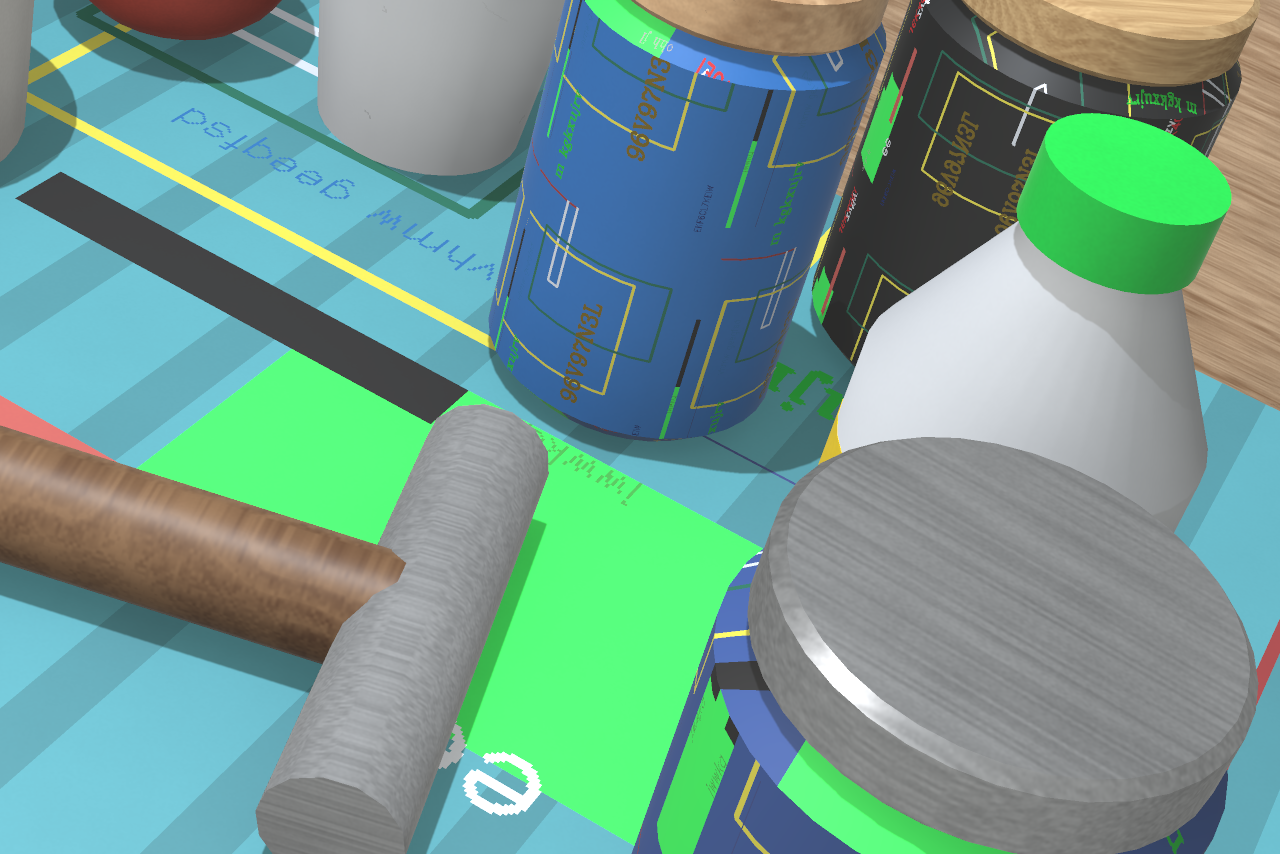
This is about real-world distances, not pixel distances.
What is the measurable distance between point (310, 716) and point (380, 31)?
0.693 feet

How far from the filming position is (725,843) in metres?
0.31

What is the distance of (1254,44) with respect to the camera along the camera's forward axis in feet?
2.92

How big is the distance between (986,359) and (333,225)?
0.24 metres

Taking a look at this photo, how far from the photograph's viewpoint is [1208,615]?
0.31m

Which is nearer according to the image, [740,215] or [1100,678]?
[1100,678]

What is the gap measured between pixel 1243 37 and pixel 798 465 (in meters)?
0.14

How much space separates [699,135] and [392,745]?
0.14m

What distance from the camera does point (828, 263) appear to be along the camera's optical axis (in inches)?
21.70

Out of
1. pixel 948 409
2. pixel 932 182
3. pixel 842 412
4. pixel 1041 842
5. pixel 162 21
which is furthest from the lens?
pixel 162 21

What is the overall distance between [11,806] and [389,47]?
0.748 ft

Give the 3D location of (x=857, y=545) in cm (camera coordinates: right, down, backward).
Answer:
(3.0, 1.6, -30.7)

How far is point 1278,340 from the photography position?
0.95m

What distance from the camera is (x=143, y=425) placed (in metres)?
0.48

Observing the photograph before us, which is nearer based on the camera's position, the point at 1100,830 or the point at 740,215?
the point at 1100,830

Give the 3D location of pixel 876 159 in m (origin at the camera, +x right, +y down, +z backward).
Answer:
(0.055, -0.063, -0.526)

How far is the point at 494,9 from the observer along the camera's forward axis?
1.769 feet

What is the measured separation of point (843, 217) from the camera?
54.4cm

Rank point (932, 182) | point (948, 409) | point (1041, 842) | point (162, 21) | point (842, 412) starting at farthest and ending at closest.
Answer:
point (162, 21) > point (932, 182) > point (842, 412) > point (948, 409) > point (1041, 842)

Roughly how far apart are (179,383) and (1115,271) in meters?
0.23

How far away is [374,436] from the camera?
491mm

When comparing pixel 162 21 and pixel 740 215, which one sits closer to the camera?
pixel 740 215

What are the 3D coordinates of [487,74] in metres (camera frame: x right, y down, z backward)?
(-0.038, -0.087, -0.555)
